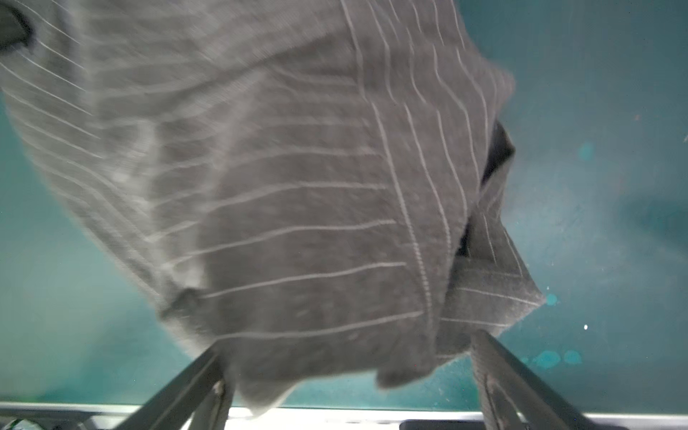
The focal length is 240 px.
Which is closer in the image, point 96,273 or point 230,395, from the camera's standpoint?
point 230,395

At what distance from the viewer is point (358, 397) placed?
0.237 metres

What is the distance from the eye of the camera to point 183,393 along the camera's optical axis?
0.065 metres

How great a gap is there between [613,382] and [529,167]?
18.5 cm

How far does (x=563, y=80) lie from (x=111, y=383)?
51.3 centimetres

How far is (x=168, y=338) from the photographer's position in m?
0.252

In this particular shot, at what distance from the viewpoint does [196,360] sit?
77mm

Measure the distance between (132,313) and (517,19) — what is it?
15.43 inches

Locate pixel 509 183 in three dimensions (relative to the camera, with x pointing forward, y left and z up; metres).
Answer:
(0.160, -0.109, 0.016)

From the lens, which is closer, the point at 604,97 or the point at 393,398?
the point at 604,97

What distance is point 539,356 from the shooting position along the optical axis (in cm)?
19.4

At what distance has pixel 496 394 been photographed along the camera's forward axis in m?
0.080

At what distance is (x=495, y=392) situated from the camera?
3.17 inches

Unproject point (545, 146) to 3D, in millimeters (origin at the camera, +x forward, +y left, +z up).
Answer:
(151, -125, 37)

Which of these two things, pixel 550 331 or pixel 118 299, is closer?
pixel 550 331

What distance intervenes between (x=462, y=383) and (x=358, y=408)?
0.342 feet

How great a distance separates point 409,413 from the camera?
23.3 centimetres

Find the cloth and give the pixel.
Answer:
[279, 186]
